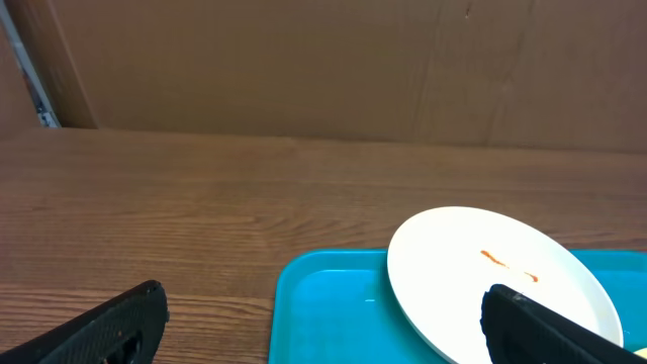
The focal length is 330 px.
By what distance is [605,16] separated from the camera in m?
0.50

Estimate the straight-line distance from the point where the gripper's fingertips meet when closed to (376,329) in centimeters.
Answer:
20.3

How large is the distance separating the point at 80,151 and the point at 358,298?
1.688 ft

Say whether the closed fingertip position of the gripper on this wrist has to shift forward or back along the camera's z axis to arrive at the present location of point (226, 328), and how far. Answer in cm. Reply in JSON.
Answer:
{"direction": "forward", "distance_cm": 17.4}

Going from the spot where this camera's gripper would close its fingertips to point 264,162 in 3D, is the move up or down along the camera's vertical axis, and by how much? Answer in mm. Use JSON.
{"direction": "up", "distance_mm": 67}

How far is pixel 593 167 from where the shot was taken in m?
0.56

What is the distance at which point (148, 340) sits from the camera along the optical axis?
0.282 feet

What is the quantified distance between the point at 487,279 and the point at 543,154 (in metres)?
0.41

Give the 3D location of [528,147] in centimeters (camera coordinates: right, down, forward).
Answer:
(39.0, -6.9, 62.4)

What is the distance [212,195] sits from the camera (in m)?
0.44

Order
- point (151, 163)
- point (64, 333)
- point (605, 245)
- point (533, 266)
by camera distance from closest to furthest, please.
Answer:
point (64, 333) → point (533, 266) → point (605, 245) → point (151, 163)

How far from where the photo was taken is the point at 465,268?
0.32 m

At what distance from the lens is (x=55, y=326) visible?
26.5cm

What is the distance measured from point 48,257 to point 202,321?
0.627ft

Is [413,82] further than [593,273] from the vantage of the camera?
Yes

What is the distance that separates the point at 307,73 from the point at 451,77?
243 mm

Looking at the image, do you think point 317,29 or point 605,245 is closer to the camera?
point 605,245

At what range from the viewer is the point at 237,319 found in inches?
10.92

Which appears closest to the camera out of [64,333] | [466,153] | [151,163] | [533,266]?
[64,333]

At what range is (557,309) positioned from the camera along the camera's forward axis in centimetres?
28.3

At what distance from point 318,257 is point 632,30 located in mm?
614

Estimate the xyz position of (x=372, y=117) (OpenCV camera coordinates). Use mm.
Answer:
(87, -119, 597)

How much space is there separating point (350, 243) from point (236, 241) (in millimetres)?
126

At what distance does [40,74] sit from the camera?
23.59 inches

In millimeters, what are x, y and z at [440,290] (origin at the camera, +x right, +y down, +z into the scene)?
(107, 99, 302)

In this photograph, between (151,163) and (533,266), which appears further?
(151,163)

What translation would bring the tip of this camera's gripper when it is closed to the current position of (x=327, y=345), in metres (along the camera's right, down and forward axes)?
(0.003, 0.094, 0.163)
